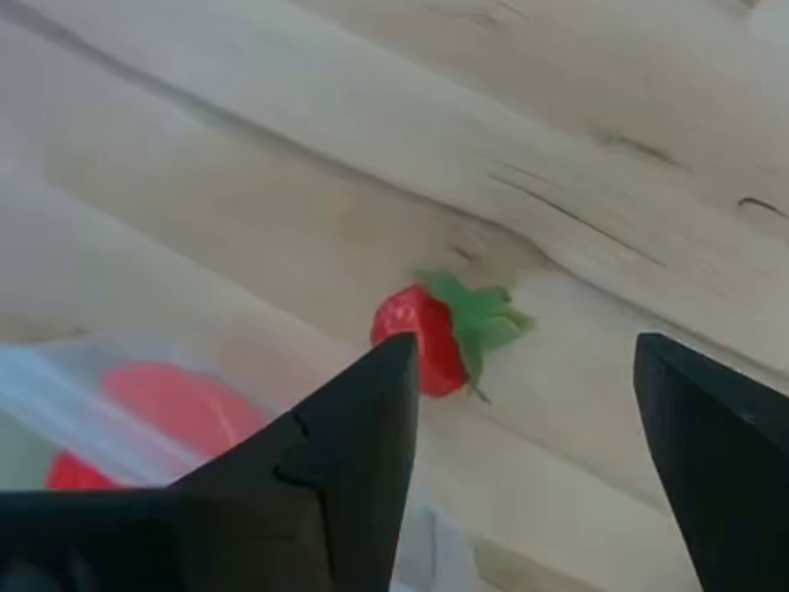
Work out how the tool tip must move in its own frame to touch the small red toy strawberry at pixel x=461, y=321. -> 1.8 centimeters left, 2.1 centimeters down, 5.7 centimeters forward
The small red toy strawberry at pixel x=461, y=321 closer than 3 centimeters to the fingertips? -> No
